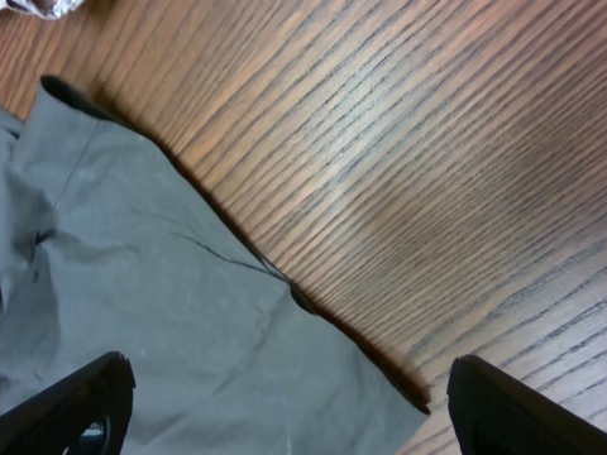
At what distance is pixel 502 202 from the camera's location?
0.187 meters

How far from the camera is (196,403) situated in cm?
27.1

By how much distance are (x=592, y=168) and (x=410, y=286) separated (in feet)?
0.305

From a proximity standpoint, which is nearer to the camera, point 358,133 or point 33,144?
point 358,133

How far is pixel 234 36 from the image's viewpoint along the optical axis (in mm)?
206

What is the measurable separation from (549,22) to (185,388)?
0.281 meters

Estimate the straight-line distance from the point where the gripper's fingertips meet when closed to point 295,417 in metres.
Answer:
0.175

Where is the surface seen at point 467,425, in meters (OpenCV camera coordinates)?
(0.034, 0.042, 0.087)

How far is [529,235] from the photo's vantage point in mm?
187

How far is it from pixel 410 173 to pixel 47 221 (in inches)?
9.44

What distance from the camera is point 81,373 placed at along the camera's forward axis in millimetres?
77

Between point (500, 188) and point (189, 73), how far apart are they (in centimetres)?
16.7

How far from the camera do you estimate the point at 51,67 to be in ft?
0.807

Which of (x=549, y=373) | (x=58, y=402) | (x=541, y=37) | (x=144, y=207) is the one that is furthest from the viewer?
(x=144, y=207)

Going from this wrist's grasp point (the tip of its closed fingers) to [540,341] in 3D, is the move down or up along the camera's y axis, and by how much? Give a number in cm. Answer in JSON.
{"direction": "down", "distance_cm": 2.0}

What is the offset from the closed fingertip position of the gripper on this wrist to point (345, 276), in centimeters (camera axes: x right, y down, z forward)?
(2.6, -0.9, 12.4)

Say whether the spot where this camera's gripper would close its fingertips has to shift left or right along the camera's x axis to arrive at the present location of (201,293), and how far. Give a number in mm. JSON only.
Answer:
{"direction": "left", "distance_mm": 59}

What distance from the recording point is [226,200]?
0.230 metres

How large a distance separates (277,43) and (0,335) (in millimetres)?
312

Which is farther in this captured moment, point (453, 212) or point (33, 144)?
point (33, 144)

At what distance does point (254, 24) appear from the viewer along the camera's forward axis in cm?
20.2

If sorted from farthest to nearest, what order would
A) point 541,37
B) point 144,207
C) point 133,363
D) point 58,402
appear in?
point 133,363 > point 144,207 > point 541,37 > point 58,402

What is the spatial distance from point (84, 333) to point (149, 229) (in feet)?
0.349

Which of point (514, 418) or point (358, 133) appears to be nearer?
point (514, 418)

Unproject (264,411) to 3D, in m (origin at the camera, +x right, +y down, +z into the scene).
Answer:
(-0.024, 0.115, 0.255)

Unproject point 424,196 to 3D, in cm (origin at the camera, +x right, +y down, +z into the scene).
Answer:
(5.7, -1.5, 19.7)

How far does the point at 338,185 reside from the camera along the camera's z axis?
20.8 centimetres
